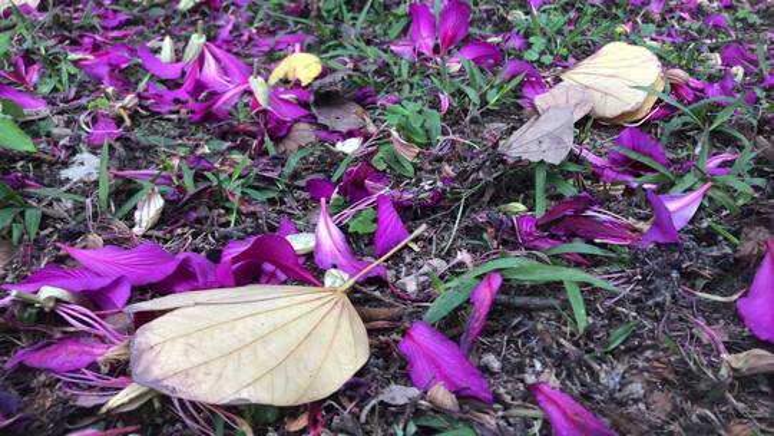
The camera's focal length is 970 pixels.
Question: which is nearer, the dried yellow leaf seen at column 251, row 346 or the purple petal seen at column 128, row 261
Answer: the dried yellow leaf

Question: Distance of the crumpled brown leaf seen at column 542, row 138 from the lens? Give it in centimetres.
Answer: about 46.3 cm

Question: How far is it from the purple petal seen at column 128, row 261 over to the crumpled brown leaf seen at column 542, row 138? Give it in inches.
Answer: about 7.8 in

